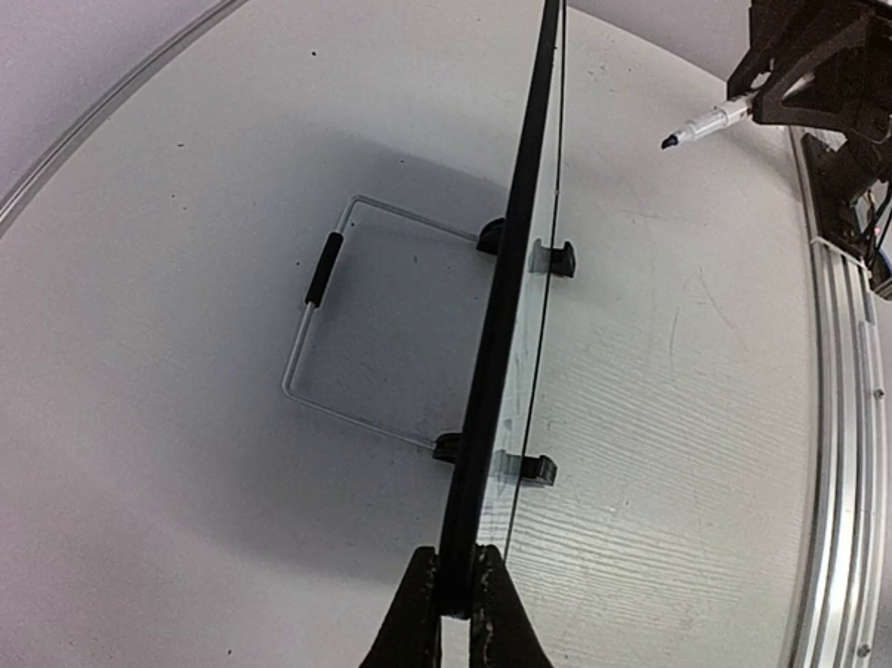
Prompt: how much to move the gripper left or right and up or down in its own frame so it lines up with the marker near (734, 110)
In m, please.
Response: Right by 0.111 metres, up by 0.085 metres

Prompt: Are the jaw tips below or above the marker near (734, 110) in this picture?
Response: Below

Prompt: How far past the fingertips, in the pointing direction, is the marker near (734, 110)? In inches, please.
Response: 5.1 inches

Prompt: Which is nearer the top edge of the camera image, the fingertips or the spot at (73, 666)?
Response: The fingertips

